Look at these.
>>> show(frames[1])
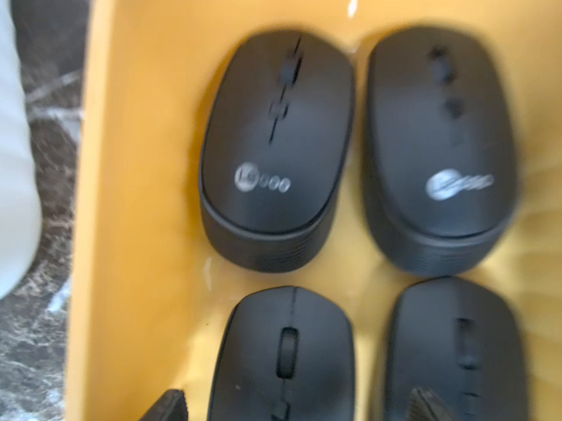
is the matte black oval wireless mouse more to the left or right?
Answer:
right
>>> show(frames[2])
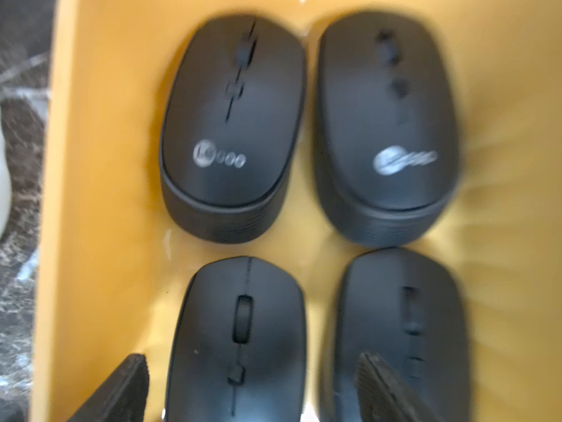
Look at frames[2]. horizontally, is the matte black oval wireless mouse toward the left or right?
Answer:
right
